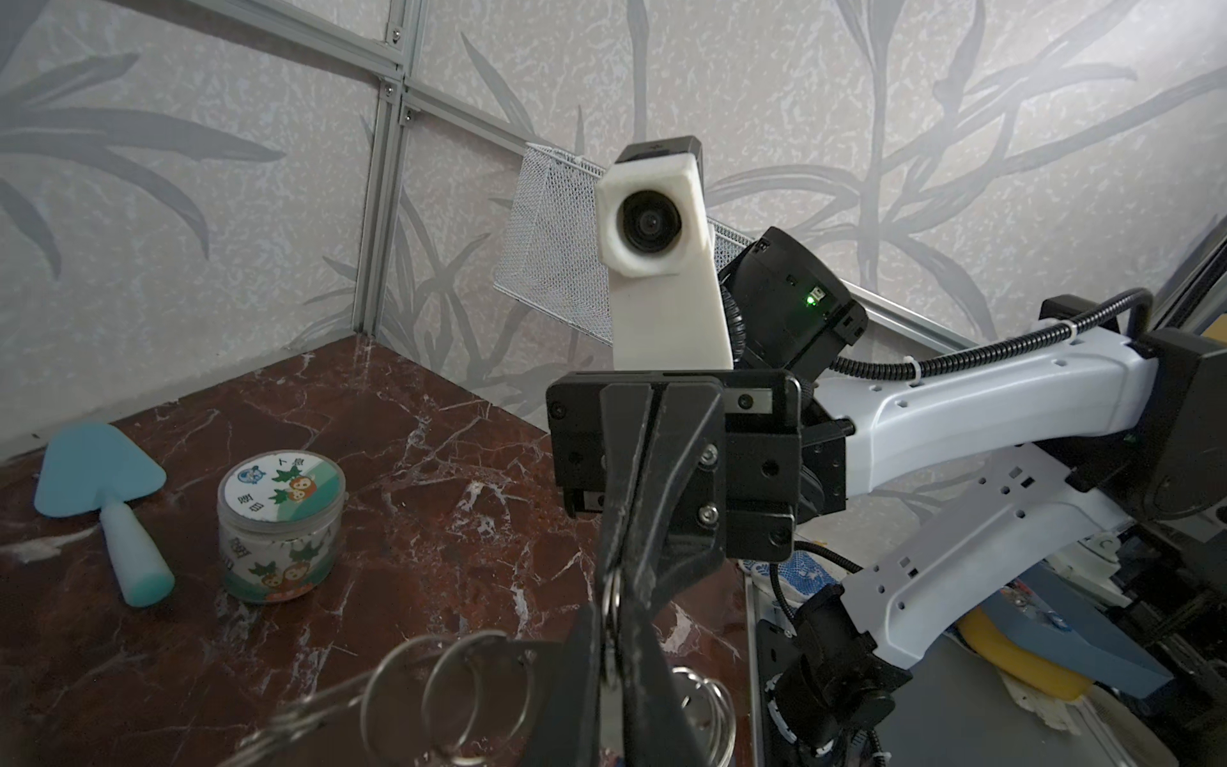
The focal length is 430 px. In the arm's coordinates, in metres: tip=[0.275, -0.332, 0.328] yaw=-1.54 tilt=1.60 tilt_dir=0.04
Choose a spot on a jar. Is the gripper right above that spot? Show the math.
Jar: pixel (282, 525)
Going straight down, the gripper lands at: (607, 631)
Offset right in the picture: about -0.181 m
Offset up in the picture: about 0.193 m
Picture right, in the arm's axes = (cos(yaw), sin(yaw)) = (cos(-1.54), sin(-1.54)) = (0.031, -1.000)
Picture up, in the arm's axes = (-sin(yaw), cos(yaw)) = (1.000, 0.031)
Move = offset right * picture right + offset up * picture up = -0.181 * (0.031, -1.000) + 0.193 * (1.000, 0.031) = (0.187, 0.187) m
Goal = tip + move = (0.275, -0.332) + (0.187, 0.187) = (0.462, -0.145) m
Distance to move = sqrt(0.187^2 + 0.187^2) = 0.264 m
Lined up (within 0.02 m)? 0.264 >= 0.02, so no
